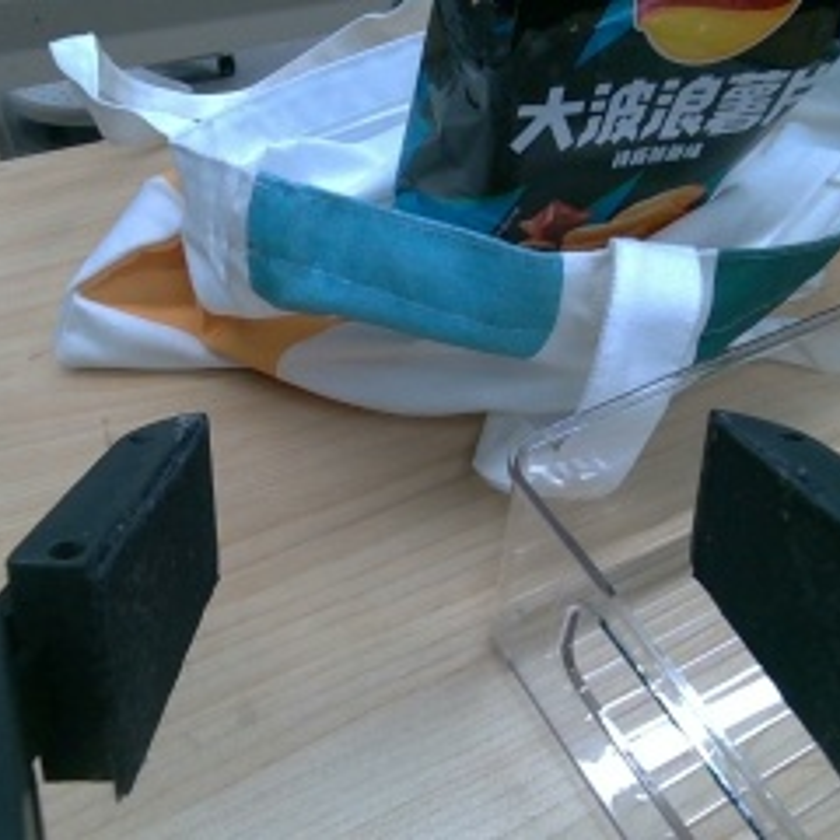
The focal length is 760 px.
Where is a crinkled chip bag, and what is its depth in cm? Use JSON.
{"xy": [596, 103], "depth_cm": 23.0}
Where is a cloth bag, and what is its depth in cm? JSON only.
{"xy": [260, 271], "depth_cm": 22.1}
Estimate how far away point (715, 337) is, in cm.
22.7
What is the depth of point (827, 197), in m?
0.275
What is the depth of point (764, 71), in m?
0.236
